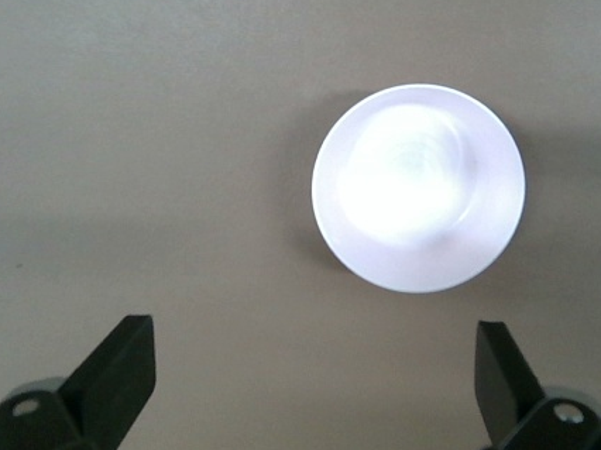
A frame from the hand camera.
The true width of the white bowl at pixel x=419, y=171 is 12 cm.
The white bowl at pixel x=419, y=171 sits 35 cm from the camera.
